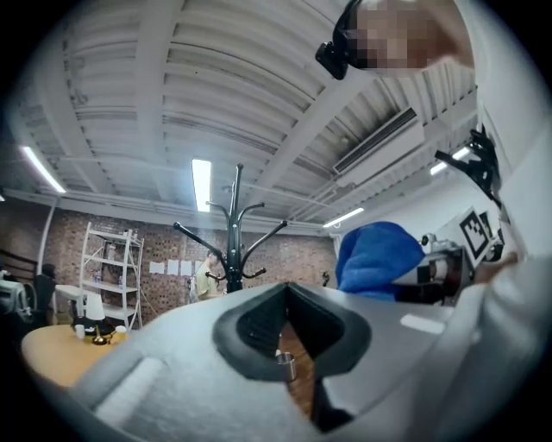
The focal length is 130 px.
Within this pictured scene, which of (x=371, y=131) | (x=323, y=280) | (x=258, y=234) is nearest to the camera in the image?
(x=371, y=131)

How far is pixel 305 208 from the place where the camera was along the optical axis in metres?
2.94

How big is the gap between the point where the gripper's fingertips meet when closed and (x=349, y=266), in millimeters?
73

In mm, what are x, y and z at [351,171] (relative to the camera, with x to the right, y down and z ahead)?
(1056, -715, 1728)

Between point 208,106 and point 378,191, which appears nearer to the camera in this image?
point 208,106

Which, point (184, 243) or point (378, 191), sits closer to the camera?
point (184, 243)

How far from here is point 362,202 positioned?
132.24 inches

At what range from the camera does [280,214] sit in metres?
3.54

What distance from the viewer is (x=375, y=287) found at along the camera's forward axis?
9.7 cm

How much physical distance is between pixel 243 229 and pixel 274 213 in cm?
96.5

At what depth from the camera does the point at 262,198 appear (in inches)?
109.31

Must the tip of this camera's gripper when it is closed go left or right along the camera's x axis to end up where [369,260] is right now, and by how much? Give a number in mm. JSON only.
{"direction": "right", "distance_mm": 85}

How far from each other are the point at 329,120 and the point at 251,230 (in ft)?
8.54

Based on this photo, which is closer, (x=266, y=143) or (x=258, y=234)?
(x=266, y=143)

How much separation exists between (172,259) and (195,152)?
1.92 metres

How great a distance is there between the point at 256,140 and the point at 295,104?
64.0 centimetres

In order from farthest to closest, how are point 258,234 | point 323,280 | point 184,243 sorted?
point 323,280 → point 258,234 → point 184,243

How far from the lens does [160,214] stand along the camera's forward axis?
2.06 meters

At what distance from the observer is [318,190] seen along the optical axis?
97.40 inches

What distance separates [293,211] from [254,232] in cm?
109.8

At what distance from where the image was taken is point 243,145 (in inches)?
60.24

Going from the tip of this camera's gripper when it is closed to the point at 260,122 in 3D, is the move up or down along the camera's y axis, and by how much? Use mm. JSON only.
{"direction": "up", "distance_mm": 1157}

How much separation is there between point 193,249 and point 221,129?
2.15 metres

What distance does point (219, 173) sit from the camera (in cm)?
194.1

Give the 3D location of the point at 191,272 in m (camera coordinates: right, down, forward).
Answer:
(-1.648, 0.990, 2.054)

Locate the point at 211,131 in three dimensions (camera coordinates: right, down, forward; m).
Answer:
(-0.809, -1.037, 1.259)

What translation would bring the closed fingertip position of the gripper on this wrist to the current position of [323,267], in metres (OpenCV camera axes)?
(1.306, 1.422, 3.656)
